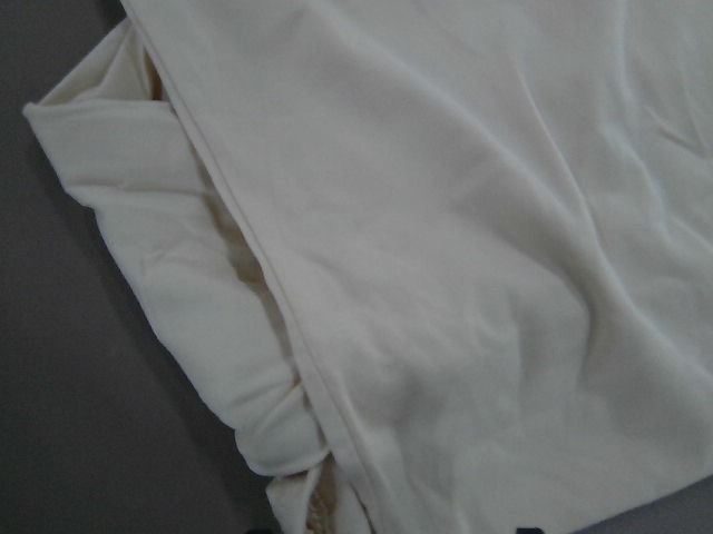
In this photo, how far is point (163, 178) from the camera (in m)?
0.164

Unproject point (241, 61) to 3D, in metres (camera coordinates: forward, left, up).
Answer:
(0.178, 0.040, 0.072)

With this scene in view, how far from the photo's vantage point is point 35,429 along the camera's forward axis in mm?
161

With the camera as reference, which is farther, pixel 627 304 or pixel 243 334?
pixel 627 304

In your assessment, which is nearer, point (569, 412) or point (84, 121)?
point (84, 121)

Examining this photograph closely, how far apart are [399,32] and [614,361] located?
0.140 m

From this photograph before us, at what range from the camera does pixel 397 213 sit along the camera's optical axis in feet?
0.584

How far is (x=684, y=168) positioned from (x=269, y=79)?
0.159 m

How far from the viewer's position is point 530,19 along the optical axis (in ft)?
0.648

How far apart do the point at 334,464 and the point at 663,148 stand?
16.8 cm

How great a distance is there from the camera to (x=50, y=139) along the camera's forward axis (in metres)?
0.159

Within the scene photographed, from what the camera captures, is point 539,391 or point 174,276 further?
point 539,391

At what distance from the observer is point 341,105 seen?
18.5 cm

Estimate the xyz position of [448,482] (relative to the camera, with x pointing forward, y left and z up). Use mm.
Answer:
(170, -30, -70)

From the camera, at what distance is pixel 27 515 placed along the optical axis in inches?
6.24

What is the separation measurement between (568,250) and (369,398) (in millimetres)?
88

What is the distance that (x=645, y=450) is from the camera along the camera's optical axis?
180 mm

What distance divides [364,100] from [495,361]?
4.00 inches

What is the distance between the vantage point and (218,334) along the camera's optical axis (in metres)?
0.157

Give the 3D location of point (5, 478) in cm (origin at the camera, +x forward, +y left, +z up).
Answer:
(15.8, 10.8, -6.4)

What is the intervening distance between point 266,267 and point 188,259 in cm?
2.4
